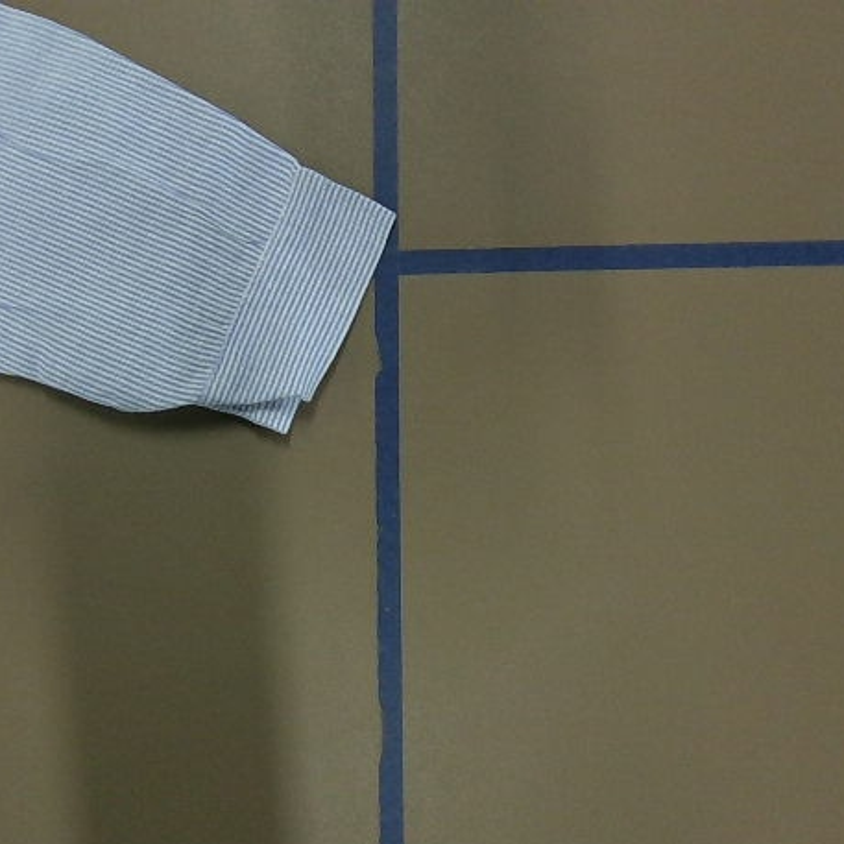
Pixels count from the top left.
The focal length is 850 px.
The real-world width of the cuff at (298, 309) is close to 4.3cm.
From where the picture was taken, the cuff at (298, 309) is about 34.4cm away.
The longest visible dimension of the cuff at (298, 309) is 10.1cm.
